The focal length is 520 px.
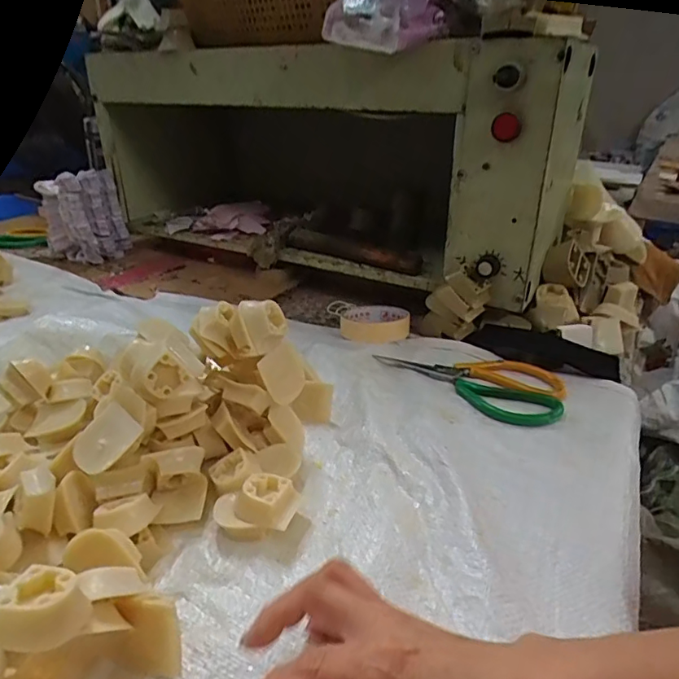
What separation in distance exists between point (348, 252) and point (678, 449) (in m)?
0.91

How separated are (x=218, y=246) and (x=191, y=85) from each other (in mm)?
227

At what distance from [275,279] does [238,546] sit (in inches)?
19.15

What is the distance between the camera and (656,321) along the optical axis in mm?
1206

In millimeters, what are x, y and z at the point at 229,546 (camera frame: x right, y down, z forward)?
(-75, 142, 356)

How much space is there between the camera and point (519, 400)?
51.3 centimetres

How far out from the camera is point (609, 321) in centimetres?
61.8

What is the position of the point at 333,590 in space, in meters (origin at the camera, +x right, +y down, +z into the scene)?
(-0.003, 0.129, 0.267)

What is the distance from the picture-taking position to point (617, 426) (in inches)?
19.16

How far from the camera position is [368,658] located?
225 mm

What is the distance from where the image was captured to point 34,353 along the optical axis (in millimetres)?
532

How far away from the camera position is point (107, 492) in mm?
365

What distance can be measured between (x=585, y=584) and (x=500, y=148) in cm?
40.4

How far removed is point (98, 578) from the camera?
272mm

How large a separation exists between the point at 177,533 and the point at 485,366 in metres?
0.35

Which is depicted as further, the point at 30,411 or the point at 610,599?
the point at 30,411

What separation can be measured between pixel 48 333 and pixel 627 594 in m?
0.56

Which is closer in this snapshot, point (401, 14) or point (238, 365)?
point (238, 365)

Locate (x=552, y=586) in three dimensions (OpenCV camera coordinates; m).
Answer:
(0.136, 0.158, 0.333)

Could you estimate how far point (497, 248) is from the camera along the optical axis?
1.981ft

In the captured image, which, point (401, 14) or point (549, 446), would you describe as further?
point (401, 14)

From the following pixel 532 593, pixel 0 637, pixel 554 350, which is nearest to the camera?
pixel 0 637

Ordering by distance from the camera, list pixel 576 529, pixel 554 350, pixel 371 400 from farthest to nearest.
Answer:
pixel 554 350
pixel 371 400
pixel 576 529
